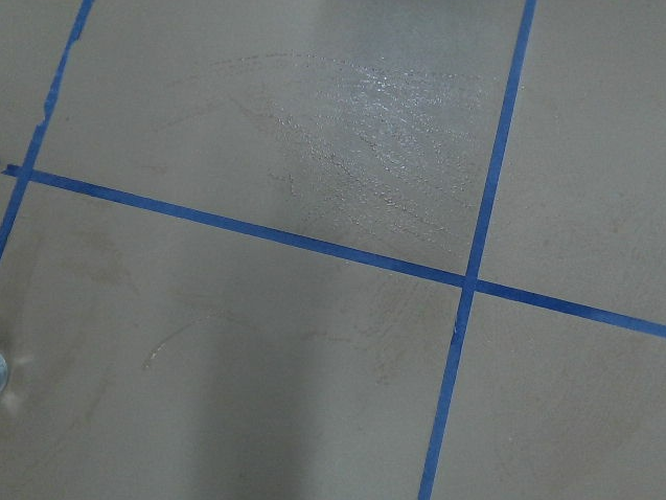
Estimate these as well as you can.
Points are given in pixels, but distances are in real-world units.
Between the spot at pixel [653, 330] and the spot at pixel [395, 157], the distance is 0.262 m.
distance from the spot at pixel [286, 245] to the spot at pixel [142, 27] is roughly 0.244 m
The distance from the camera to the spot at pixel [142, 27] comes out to 0.445 m.
